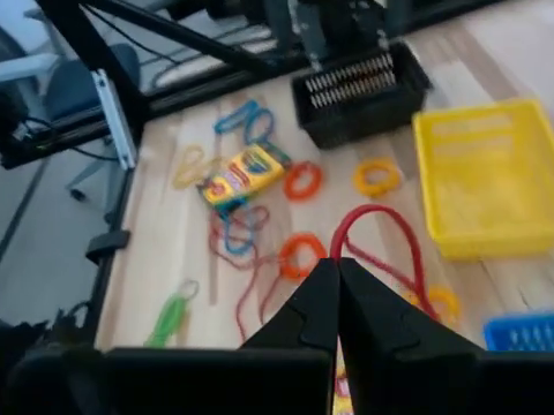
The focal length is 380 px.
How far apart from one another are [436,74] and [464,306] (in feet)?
1.097

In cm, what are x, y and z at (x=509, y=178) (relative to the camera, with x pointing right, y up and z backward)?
(23.3, 2.9, -36.0)

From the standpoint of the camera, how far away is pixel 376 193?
0.403 m

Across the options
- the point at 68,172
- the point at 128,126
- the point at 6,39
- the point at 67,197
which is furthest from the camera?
the point at 68,172

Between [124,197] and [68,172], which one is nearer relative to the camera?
[124,197]

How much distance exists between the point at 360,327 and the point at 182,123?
0.603 m

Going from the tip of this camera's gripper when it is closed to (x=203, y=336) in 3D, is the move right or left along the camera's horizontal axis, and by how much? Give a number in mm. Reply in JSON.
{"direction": "left", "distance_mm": 88}

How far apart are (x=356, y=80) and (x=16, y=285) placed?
79.52 inches

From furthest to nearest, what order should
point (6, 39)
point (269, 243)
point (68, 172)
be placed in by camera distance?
point (68, 172) → point (6, 39) → point (269, 243)

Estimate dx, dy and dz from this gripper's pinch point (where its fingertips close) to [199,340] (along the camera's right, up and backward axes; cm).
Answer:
(-9.3, -11.1, -26.1)

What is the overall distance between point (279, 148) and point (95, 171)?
77.80 inches

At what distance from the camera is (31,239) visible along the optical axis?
2.087 meters

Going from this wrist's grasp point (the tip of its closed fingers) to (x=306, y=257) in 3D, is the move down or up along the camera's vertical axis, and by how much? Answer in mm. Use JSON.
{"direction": "down", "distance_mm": 33}

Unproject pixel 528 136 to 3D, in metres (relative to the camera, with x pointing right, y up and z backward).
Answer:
(0.247, 0.070, -0.352)

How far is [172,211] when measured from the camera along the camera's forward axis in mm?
501

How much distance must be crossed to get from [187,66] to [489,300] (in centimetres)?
64.7

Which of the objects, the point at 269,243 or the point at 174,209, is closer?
the point at 269,243

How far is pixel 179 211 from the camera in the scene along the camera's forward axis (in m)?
0.496

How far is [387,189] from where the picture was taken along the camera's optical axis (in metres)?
0.403

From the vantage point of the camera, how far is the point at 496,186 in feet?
1.179

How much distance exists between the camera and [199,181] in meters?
0.520

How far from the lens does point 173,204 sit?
1.668 feet

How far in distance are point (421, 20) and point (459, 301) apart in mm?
463

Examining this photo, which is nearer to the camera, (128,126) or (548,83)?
(548,83)

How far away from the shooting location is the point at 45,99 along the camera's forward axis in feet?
5.415

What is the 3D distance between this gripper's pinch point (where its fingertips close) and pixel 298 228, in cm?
30.5

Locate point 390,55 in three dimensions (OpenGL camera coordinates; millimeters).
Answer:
(150, 201, -487)
